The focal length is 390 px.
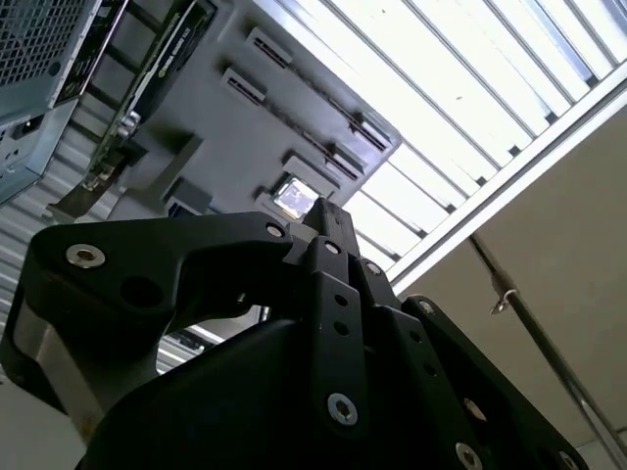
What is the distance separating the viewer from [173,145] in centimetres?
35.2

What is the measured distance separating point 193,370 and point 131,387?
0.010 meters

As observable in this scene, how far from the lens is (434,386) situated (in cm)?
7.6

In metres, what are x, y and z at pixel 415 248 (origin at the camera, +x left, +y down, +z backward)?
(-0.113, 0.015, -0.423)

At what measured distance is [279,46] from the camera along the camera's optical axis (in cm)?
29.8

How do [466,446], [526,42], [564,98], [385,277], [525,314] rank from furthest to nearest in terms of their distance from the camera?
[525,314], [564,98], [526,42], [385,277], [466,446]

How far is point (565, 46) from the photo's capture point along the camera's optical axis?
318 mm

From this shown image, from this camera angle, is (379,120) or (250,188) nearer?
(379,120)

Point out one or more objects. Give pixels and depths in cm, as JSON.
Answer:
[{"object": "silver processor chip", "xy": [293, 196], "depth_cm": 36.7}]

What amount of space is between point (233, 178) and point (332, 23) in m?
0.160

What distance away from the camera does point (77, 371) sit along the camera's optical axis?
6.3cm

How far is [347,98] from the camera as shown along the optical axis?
33.2 centimetres

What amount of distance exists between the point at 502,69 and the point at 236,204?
0.267m

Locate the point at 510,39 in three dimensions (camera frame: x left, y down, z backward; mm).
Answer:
(-163, -160, -315)

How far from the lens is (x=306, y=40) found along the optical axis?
31.2 cm

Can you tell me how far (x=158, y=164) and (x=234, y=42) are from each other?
0.433ft

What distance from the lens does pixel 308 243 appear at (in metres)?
0.123

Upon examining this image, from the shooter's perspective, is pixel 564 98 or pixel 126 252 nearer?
pixel 126 252
